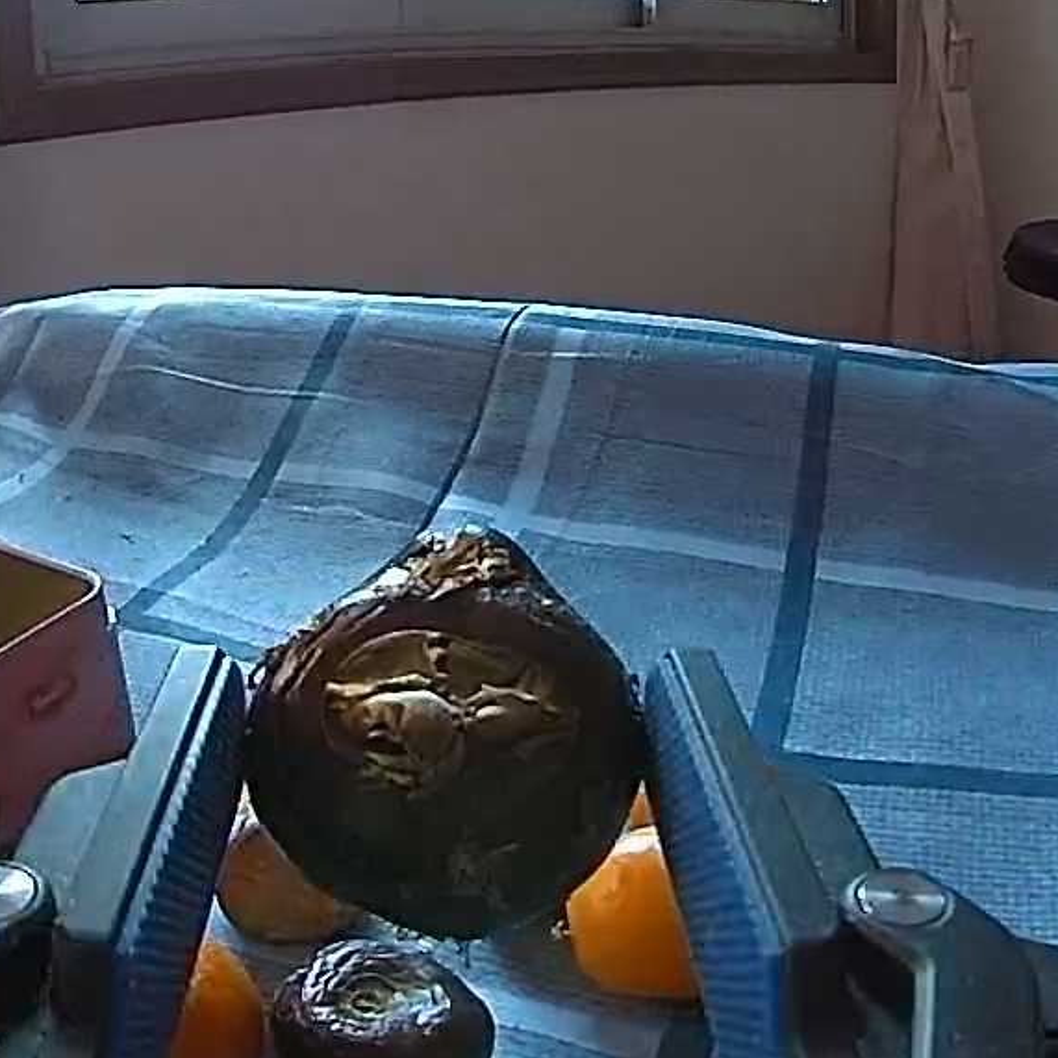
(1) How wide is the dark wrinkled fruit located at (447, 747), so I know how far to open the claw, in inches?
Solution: Approximately 1.6 in.
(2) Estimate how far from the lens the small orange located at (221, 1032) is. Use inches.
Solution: Approximately 6.7 in.
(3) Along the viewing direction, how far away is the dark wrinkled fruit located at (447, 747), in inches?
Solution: Approximately 4.2 in.
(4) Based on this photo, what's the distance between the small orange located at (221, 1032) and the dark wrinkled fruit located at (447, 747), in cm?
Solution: Approximately 10.8 cm.
